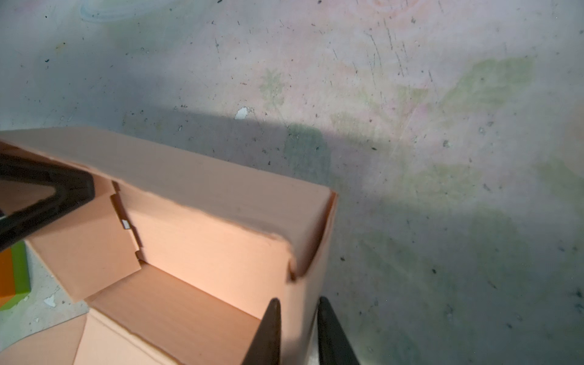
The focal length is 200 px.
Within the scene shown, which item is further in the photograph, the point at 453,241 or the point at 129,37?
the point at 129,37

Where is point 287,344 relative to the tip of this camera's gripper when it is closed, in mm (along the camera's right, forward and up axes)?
(-2, -17, -3)

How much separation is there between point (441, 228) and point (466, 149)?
4.8cm

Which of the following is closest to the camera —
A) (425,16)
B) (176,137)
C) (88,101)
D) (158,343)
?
(158,343)

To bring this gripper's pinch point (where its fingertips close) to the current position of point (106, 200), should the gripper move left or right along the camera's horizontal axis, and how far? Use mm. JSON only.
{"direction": "left", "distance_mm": 115}

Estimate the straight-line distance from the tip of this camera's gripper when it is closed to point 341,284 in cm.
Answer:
4.5

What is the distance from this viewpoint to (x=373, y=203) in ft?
0.434

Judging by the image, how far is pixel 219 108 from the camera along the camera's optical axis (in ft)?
0.581

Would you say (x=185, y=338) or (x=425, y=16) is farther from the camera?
(x=425, y=16)

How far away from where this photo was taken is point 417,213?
0.125 meters

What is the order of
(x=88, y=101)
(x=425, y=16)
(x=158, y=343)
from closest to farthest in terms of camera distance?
(x=158, y=343) → (x=425, y=16) → (x=88, y=101)

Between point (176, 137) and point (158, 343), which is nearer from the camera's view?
point (158, 343)

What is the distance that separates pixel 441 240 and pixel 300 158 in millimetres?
99

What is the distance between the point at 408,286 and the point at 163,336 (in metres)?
0.144

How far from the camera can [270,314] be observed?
8.1 cm

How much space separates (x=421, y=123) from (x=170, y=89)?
8.52 inches

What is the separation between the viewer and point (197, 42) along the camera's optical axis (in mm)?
198

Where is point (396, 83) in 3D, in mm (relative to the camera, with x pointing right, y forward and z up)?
(69, 142, 69)

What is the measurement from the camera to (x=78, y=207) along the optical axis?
0.112m

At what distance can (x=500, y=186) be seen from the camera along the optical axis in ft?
0.385

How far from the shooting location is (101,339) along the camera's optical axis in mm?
125

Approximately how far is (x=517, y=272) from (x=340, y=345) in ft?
0.364

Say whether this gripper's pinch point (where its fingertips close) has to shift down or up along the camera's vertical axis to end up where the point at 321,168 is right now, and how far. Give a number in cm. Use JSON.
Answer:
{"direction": "up", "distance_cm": 6.5}

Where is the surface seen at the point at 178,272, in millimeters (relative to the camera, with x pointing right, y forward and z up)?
(-82, 142, -52)

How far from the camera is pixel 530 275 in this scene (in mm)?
107

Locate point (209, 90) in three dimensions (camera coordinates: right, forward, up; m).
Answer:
(-0.078, 0.183, 0.084)

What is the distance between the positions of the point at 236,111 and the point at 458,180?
164 millimetres
